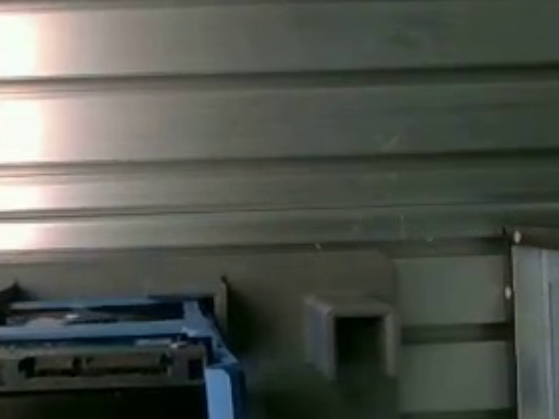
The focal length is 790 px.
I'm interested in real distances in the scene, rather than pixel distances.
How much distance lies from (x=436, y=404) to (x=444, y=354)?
23 millimetres

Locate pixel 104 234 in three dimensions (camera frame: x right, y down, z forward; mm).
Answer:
(-80, 11, 357)

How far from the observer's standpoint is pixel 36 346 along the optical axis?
0.217m

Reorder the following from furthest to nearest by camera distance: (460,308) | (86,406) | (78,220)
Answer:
1. (460,308)
2. (78,220)
3. (86,406)

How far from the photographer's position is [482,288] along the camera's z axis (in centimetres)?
38.1

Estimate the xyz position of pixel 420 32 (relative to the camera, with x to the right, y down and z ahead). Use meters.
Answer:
(0.064, -0.082, 0.377)

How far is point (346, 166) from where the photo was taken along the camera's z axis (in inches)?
14.67

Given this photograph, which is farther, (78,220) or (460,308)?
(460,308)

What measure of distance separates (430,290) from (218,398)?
19.6cm

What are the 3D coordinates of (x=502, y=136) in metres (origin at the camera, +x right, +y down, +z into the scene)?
(0.102, -0.034, 0.382)

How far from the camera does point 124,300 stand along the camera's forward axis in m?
0.341

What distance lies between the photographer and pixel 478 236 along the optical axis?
1.251ft

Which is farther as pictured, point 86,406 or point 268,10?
point 268,10

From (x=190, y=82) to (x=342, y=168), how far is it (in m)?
0.080

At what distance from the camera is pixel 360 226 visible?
37.3 centimetres

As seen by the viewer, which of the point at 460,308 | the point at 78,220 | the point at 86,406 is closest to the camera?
the point at 86,406

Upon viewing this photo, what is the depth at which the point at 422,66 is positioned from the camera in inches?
14.85

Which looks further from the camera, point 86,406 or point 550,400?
point 550,400

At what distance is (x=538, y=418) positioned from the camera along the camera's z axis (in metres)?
0.370

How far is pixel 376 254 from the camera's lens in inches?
14.56

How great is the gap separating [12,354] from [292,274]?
0.175 meters

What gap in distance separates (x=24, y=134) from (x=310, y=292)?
0.490ft

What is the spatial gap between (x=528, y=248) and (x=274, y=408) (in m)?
0.135
